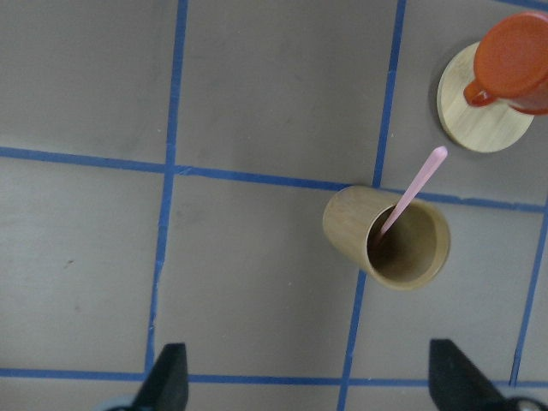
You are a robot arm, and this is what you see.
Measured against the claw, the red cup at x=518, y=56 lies right.
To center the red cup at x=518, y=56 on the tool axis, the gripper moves 7.0 inches right and 6.2 inches up.
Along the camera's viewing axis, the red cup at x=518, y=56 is 12.2 inches out.
